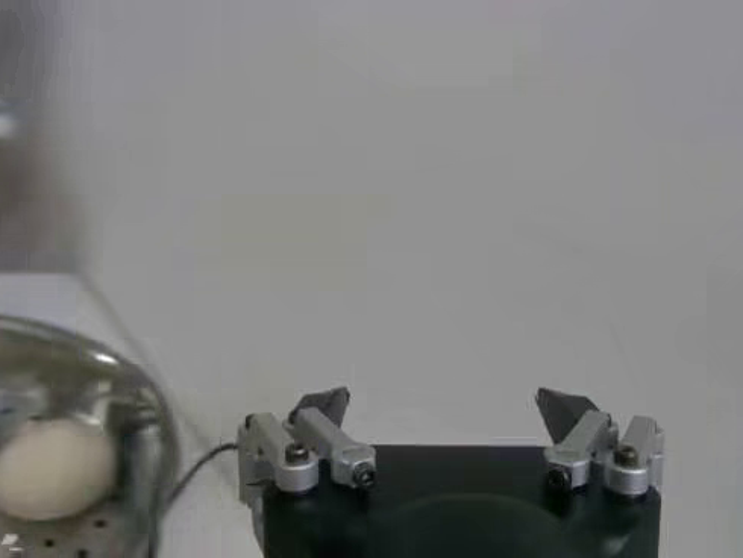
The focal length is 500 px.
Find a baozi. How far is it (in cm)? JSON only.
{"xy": [53, 467], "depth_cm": 34.4}
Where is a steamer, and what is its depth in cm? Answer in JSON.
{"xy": [135, 398], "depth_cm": 39.2}
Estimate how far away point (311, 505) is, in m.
0.14
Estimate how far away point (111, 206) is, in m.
0.83
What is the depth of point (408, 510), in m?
0.13
